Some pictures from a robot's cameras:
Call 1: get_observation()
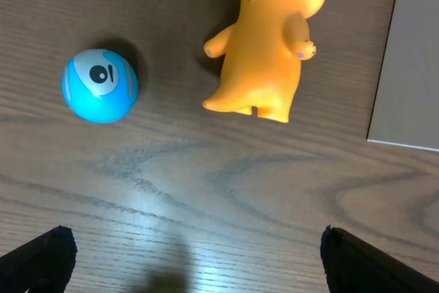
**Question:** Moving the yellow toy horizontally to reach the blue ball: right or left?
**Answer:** left

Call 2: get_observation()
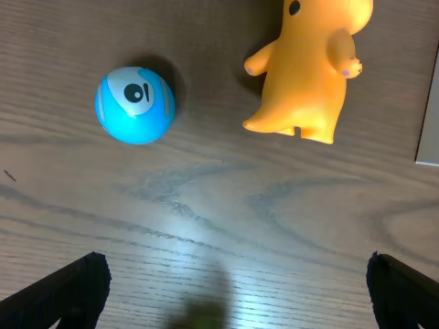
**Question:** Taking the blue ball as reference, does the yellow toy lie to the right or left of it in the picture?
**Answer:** right

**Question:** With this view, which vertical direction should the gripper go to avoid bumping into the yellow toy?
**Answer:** down

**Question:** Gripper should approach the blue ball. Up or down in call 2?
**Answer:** up

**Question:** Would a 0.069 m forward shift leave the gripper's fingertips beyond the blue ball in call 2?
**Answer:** no

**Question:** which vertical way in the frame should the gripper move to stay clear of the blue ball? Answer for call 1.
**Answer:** down

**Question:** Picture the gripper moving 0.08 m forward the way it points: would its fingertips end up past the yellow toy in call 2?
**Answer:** no

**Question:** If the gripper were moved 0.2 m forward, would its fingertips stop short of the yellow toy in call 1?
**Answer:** no

